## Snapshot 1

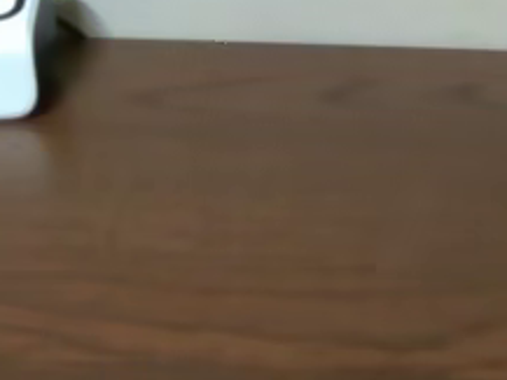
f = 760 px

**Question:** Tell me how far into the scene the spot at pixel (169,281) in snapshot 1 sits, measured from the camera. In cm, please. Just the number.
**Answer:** 37

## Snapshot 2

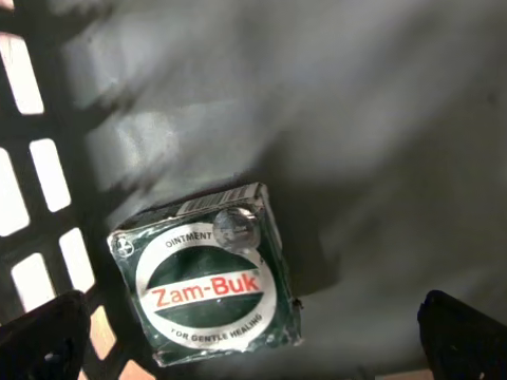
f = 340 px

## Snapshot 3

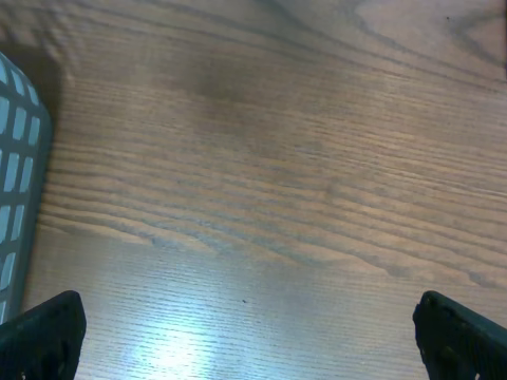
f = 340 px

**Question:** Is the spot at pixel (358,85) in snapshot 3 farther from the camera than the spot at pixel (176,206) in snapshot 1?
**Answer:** Nope.

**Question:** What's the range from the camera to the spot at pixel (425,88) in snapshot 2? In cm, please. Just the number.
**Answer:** 15

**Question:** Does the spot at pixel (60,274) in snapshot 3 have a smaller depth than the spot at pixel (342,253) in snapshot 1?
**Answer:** Yep.

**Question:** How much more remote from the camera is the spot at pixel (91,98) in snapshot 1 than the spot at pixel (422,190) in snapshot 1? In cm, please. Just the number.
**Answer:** 10

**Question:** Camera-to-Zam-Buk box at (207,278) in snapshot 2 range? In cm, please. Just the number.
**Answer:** 13

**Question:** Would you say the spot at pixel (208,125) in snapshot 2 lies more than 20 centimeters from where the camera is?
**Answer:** Nope.

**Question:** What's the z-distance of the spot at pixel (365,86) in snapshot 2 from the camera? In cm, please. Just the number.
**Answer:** 15

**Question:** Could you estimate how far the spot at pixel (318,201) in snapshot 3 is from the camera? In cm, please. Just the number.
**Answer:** 32

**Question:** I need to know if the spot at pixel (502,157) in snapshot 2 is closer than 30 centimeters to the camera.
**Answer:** Yep.

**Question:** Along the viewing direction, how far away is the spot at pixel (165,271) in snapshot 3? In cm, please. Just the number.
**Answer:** 31

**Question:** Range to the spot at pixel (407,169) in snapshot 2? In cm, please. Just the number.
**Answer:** 15

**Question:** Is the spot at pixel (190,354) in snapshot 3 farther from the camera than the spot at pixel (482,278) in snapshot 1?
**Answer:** Nope.

